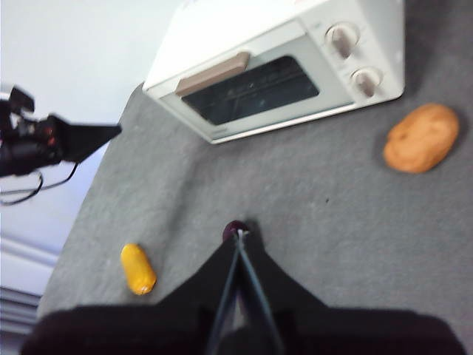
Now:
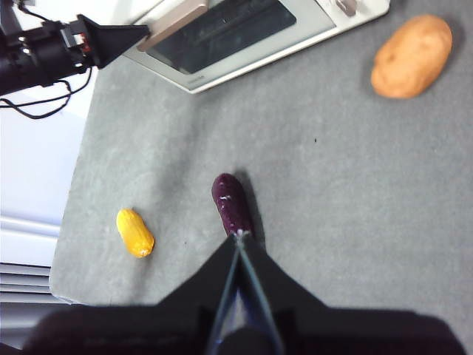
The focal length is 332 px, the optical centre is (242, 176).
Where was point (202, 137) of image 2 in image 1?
[217, 184]
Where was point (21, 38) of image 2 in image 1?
moved
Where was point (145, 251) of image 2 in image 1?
[146, 289]
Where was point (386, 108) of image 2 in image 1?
[396, 179]
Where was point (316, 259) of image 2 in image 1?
hidden
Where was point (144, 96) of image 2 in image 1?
[165, 139]
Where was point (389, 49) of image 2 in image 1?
[401, 129]
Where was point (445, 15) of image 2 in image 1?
[452, 107]
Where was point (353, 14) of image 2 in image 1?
[371, 95]
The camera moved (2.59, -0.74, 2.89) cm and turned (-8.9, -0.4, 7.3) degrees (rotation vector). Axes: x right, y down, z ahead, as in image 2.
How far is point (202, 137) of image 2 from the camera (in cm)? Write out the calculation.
Same point in image 1: (217, 184)
Lens distortion: small
Without the rotation = (217, 184) rotated by (8.9, 0.4, -7.3) degrees = (217, 135)
Shift in x = 217 − 202 = 15 px
Pixels from centre = 217 − 242 = -25 px
Depth = (focal length × move right − pixels from centre × move ahead) / shift = (332 × 2.59 − (-25) × 2.89) / 15 = (859.88 − (-72.25)) / 15 = 932.13 / 15 = 62.1 cm
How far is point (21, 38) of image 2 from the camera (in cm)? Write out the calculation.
Same point in image 1: it moved, so can't triangulate
Depth by eye ≈ 38.4 cm
